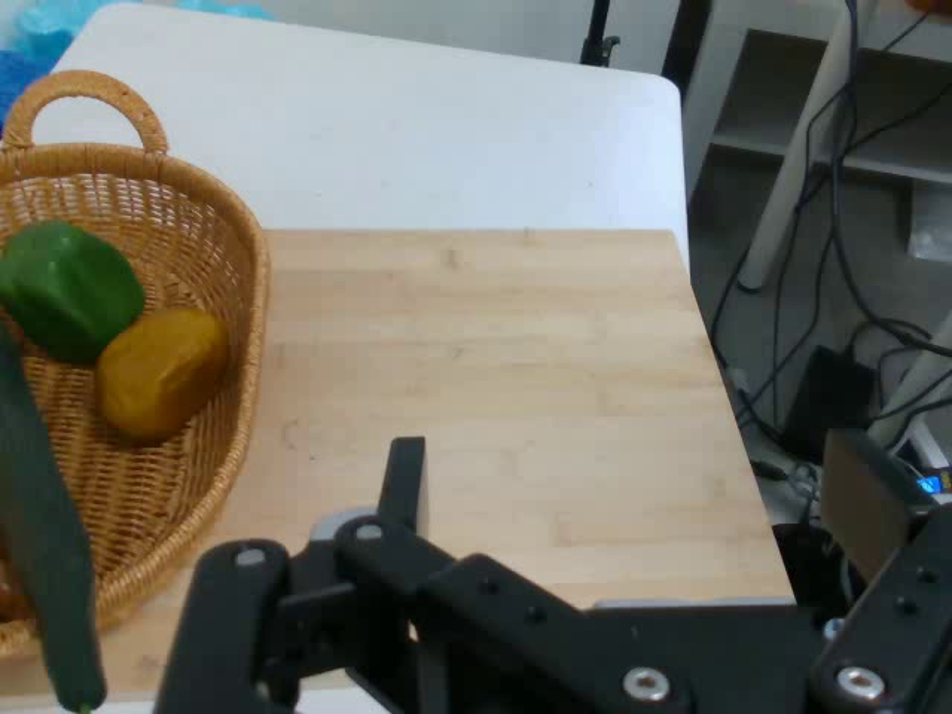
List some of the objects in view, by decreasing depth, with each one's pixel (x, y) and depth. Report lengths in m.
1. black power adapter: [835, 391]; 1.439 m
2. wicker basket: [189, 240]; 0.659 m
3. wooden board: [565, 393]; 0.630 m
4. green bell pepper: [69, 289]; 0.551 m
5. yellow potato: [162, 369]; 0.539 m
6. green cucumber: [42, 530]; 0.430 m

